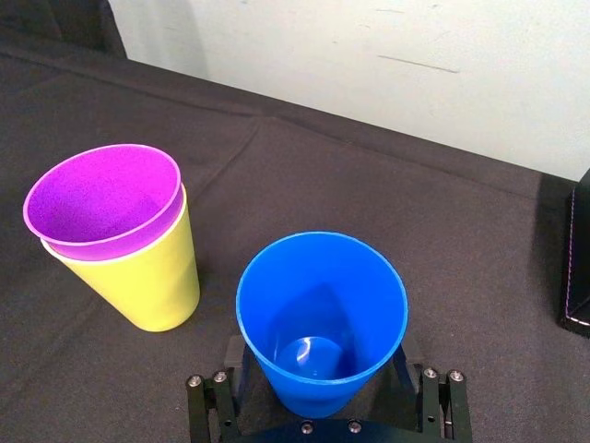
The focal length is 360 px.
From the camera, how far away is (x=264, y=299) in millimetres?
165

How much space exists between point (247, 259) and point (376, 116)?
48.0cm

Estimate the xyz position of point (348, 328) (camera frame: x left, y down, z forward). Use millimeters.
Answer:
(-25, 51, 183)

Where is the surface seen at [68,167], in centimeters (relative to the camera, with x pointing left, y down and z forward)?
(10.7, -2.8, 16.7)

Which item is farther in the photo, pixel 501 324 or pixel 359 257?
pixel 501 324

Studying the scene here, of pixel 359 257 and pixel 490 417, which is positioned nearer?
pixel 359 257

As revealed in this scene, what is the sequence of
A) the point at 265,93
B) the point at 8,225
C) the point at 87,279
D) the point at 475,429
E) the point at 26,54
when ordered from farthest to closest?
the point at 265,93 → the point at 26,54 → the point at 8,225 → the point at 475,429 → the point at 87,279

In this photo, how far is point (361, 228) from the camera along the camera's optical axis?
0.265 meters

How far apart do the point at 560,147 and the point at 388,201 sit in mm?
409

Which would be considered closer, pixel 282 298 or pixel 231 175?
pixel 282 298

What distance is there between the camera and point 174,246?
16.5 cm

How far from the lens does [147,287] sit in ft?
0.555

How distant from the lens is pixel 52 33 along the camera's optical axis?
0.657m

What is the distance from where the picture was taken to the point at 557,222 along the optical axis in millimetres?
270

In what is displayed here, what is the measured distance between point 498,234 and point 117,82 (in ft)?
1.360

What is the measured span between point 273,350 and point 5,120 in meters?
0.365

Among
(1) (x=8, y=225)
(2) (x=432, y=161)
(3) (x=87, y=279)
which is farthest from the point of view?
(2) (x=432, y=161)

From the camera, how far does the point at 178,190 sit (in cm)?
15.5

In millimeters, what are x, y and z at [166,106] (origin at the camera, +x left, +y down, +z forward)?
(137, -125, 374)

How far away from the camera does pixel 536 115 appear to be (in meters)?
0.514

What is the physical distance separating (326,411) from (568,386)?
133mm

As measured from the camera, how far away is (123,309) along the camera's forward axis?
18.7 centimetres

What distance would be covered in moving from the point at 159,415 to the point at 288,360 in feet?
0.231
